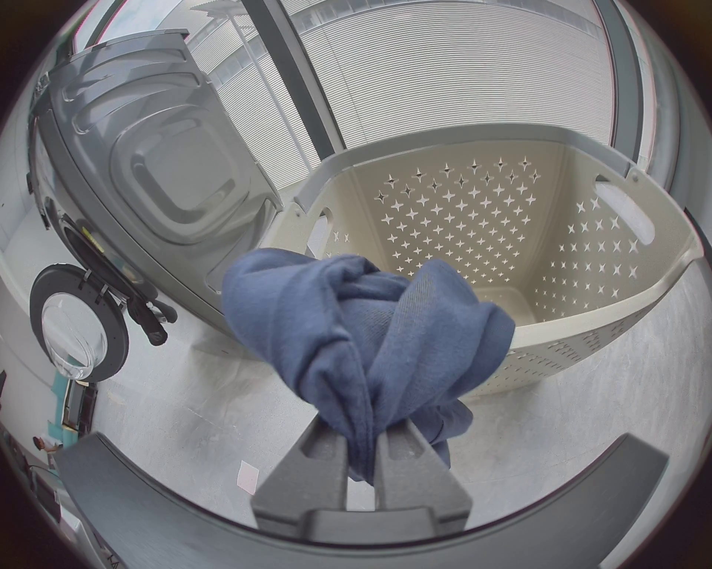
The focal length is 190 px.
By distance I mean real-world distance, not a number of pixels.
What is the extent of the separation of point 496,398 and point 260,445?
516mm

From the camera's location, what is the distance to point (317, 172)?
0.209 metres

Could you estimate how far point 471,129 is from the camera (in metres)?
0.181

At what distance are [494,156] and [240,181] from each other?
49.6cm

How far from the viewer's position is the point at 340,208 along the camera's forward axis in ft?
0.832

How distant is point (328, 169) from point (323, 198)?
0.141 ft

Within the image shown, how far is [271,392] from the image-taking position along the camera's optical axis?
424 mm

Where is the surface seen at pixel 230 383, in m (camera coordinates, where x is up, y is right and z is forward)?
(-0.300, -0.383, 0.479)

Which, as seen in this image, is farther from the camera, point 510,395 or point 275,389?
point 275,389

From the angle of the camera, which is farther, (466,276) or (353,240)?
(466,276)

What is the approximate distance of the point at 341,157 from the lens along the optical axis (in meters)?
0.224

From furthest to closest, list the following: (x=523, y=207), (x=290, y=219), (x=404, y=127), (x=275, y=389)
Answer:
(x=404, y=127)
(x=275, y=389)
(x=523, y=207)
(x=290, y=219)

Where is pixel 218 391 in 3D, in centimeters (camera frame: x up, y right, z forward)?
(-33.3, -42.9, 47.2)

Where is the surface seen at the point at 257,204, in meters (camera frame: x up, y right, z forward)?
(0.201, -0.248, 0.430)

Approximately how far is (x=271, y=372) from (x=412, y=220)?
494 mm

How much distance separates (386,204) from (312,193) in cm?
12.0

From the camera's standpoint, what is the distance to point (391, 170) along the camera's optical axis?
238 mm

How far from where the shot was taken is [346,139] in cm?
67.1

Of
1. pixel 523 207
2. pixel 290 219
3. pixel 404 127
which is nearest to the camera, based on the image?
pixel 290 219

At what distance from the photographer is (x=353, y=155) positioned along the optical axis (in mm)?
226

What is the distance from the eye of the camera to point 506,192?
222 mm

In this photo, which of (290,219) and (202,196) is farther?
(202,196)

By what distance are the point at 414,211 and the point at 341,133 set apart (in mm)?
638
